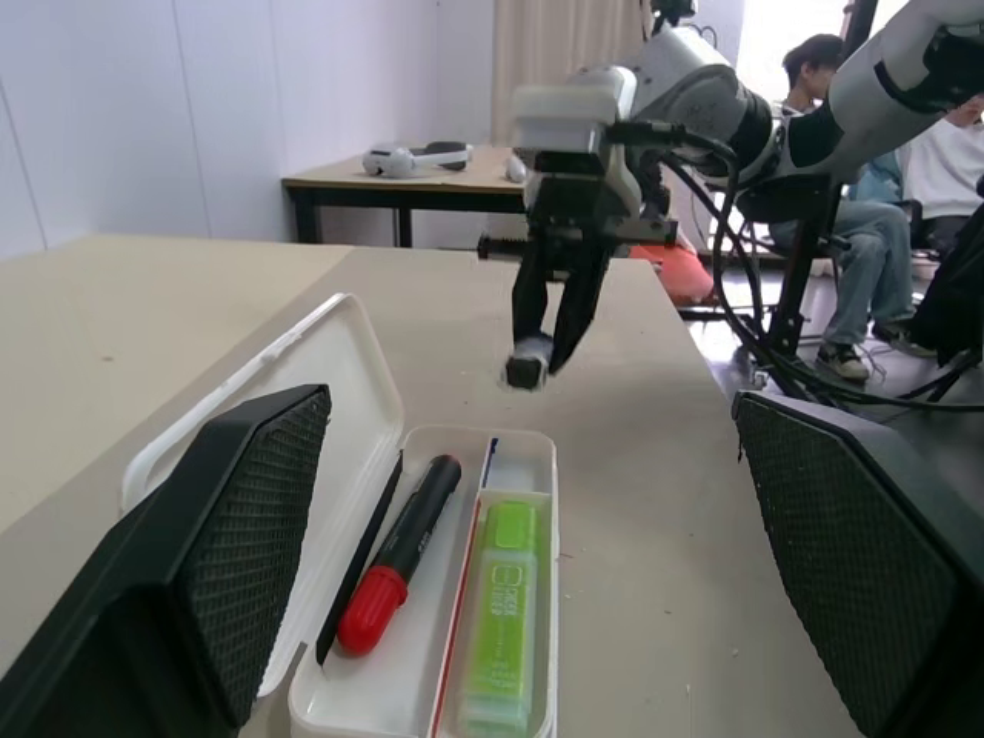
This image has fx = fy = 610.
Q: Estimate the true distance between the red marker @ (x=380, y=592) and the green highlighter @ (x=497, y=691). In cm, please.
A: 5.9
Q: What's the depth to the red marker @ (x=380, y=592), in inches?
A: 9.2
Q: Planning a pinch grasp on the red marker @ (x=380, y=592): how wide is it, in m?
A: 0.017
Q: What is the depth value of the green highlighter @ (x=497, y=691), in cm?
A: 20.5
